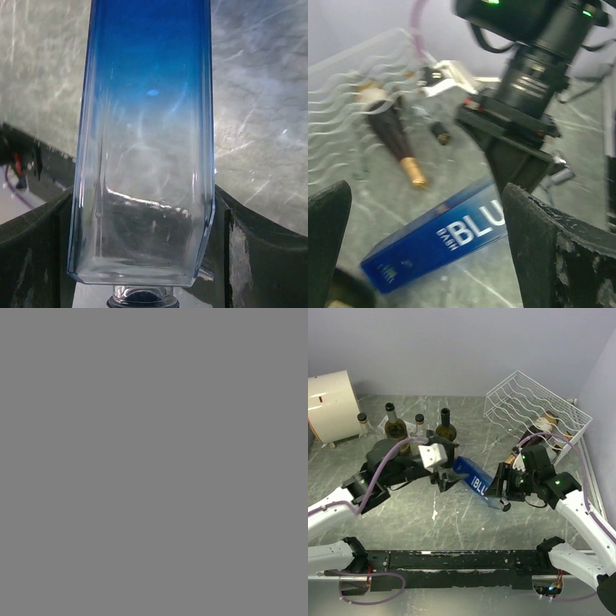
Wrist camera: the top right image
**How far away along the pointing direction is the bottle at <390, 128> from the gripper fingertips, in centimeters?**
33.0 cm

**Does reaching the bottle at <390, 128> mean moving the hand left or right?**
left

